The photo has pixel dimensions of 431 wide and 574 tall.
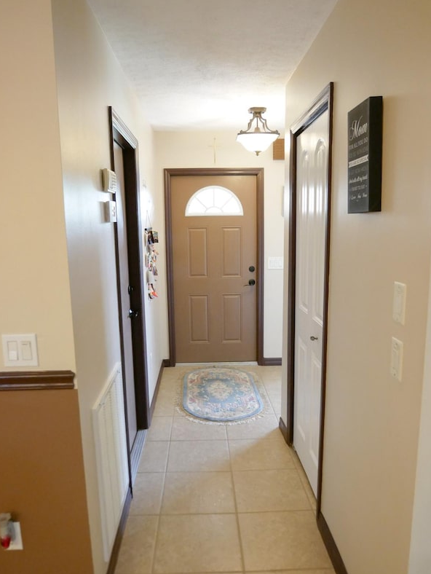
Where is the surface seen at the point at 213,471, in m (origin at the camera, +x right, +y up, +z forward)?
(-0.01, -1.15, 2.45)

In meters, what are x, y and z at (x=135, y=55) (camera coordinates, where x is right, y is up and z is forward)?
(-0.43, 1.24, 2.13)

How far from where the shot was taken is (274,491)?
2.26 metres

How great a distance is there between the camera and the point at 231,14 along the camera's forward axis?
1.72 m

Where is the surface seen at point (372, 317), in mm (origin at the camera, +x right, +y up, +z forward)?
(534, -106, 1351)

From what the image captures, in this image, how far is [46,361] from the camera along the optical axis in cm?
134

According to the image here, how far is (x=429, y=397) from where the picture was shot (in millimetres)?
1042

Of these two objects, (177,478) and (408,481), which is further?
(177,478)

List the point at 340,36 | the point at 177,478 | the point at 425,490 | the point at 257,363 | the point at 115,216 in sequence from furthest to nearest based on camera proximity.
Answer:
the point at 257,363
the point at 177,478
the point at 115,216
the point at 340,36
the point at 425,490

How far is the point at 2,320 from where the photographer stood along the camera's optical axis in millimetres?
1325

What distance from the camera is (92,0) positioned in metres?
1.60

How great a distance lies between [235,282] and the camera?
13.7 feet

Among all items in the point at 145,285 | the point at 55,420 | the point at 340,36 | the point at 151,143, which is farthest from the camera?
the point at 151,143

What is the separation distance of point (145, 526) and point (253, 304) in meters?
2.55

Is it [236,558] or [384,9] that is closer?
[384,9]

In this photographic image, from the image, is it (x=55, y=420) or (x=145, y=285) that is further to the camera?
(x=145, y=285)

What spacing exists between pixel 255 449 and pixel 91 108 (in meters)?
2.26

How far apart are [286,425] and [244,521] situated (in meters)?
0.84

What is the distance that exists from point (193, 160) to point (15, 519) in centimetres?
333

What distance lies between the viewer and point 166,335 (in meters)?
4.18

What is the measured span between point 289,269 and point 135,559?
1.77m

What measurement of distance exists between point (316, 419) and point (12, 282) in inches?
63.9

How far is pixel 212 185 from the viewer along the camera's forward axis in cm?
405
